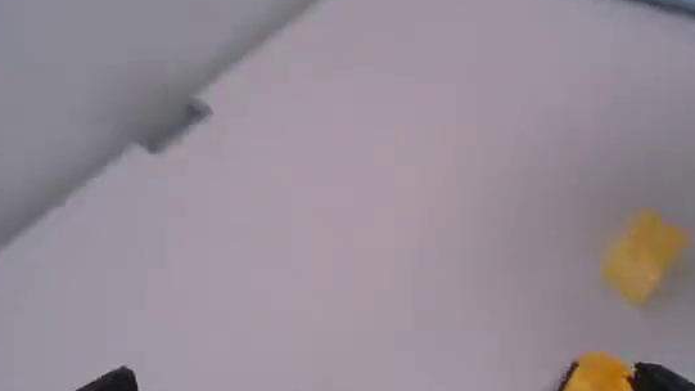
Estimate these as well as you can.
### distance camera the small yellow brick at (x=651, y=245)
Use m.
Roughly 0.301 meters

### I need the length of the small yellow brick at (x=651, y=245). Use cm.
Roughly 5.2 centimeters

